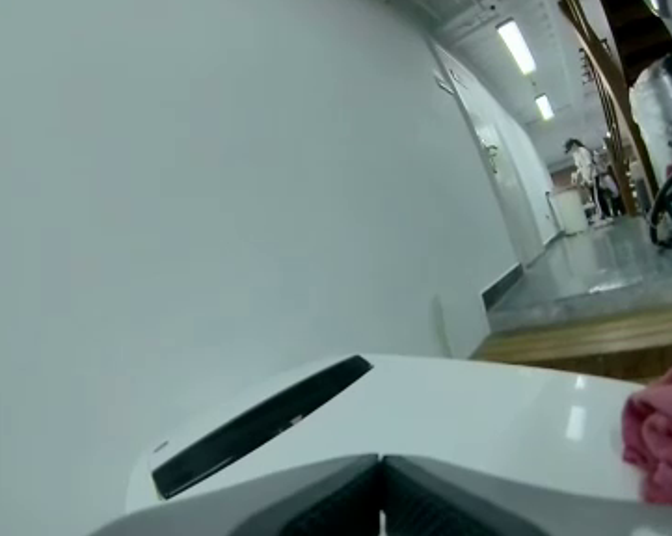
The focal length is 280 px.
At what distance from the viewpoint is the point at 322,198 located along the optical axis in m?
0.751

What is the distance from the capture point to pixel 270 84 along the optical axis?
764 mm

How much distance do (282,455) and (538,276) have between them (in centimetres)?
185.1

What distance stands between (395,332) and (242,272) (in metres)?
0.445

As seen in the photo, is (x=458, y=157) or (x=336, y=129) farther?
(x=458, y=157)

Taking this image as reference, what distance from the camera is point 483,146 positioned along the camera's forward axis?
6.389 ft

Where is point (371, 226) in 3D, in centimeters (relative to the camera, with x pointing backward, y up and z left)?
(-83.8, 12.6, -10.4)

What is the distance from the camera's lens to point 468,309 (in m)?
1.067

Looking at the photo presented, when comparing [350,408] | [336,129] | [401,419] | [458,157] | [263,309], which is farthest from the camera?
[458,157]

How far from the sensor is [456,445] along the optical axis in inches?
7.12

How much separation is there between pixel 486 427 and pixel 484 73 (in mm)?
4424

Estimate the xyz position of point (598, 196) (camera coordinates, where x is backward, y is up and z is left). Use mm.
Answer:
(-3068, 1212, -3727)

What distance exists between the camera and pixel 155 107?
1.785ft

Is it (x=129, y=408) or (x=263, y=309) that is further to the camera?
(x=263, y=309)

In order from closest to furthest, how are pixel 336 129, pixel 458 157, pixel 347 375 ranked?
pixel 347 375
pixel 336 129
pixel 458 157

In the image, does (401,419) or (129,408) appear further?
(129,408)

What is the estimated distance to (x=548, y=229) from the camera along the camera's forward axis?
9.845 ft

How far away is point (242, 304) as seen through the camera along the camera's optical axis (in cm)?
53.6

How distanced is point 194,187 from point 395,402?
0.542 metres

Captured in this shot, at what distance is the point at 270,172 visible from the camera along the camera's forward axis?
0.675 meters

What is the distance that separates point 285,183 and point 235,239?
207 millimetres

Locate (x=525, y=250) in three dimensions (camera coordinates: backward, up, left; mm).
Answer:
(-1925, 182, -1476)

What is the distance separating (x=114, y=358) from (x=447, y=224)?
1184 mm
